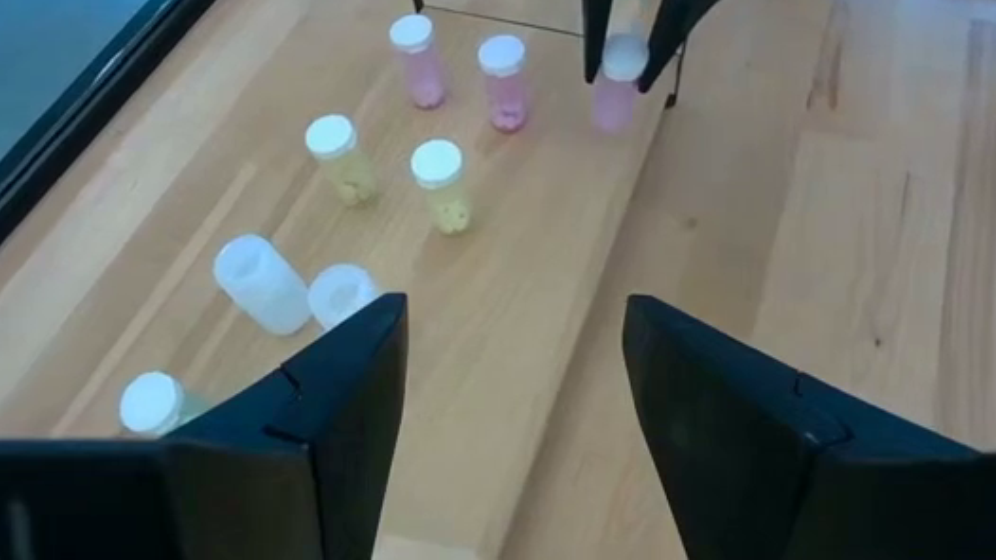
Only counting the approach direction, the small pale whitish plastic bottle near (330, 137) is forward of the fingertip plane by 0.24 metres.
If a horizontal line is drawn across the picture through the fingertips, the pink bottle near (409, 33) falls above it.
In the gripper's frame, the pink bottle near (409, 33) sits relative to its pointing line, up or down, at 0.04 metres up.
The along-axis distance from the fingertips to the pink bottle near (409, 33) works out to 0.29 metres.
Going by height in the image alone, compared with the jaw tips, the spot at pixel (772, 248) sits higher.
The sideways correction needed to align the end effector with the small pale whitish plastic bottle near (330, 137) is 0.08 metres to the left.
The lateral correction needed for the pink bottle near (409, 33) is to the left.
